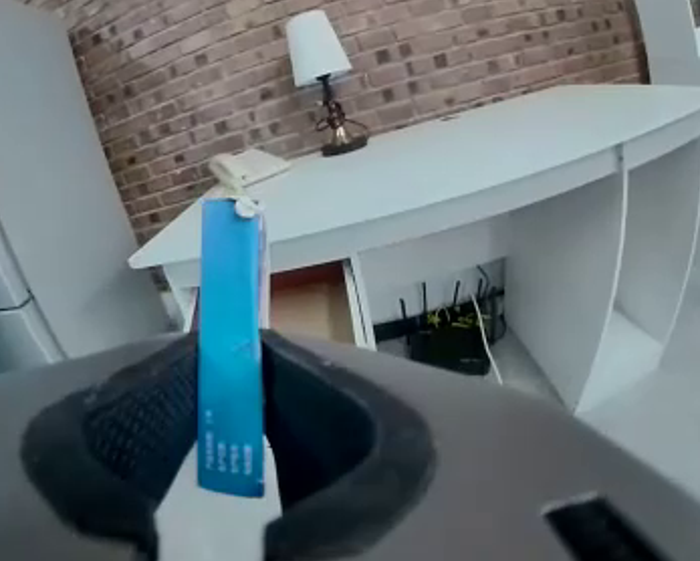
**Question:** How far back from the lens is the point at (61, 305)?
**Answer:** 20.7 inches.

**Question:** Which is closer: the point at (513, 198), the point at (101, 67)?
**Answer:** The point at (513, 198).

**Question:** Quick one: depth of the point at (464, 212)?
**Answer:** 18.4 inches.

